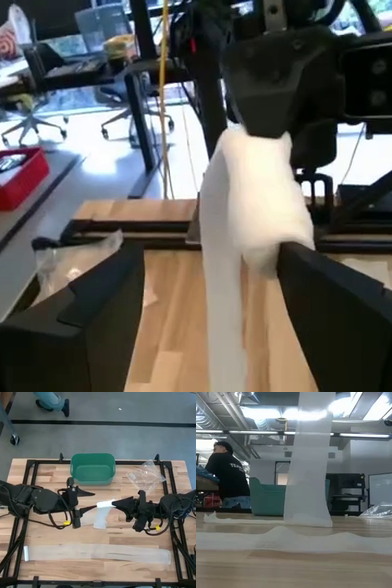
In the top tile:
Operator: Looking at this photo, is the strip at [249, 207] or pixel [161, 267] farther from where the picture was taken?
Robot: pixel [161, 267]
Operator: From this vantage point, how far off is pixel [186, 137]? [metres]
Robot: 2.932 metres
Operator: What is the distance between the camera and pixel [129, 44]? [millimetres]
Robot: 2083 millimetres
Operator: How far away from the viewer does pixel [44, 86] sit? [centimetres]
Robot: 202.4 centimetres
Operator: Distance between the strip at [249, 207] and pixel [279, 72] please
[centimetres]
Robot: 9.6 centimetres
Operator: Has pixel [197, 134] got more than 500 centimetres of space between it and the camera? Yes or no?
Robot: no
